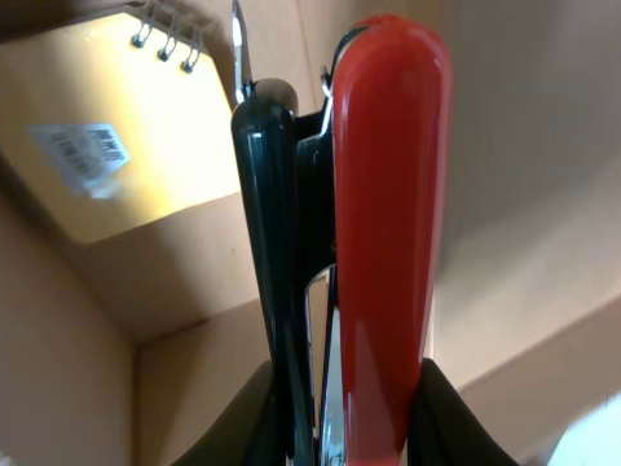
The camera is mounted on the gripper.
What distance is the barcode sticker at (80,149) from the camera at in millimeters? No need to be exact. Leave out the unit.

164

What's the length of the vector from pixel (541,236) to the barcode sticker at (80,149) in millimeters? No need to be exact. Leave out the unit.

176

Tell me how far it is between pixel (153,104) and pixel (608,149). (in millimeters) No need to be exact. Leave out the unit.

164

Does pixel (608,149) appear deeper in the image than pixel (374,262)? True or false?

True.

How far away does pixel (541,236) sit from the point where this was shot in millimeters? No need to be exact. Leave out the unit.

150

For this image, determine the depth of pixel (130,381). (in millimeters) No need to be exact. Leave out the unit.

226

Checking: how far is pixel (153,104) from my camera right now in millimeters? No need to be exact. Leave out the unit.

161

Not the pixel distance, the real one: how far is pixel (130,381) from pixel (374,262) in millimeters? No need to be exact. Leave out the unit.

205

